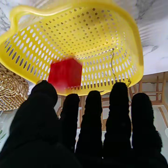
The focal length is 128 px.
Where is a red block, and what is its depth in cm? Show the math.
Position in the image: (65, 73)
Edges: (49, 72), (81, 75)
Span in pixels = √((81 − 49)² + (75 − 72)²) = 32 px
Actual span ≈ 5.6 cm
Depth = focal length × actual span ÷ span in pixels = 128 × 5.6 ÷ 32 = 22.4 cm
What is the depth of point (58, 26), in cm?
18.4
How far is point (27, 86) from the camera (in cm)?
30.1
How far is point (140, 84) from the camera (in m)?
0.64
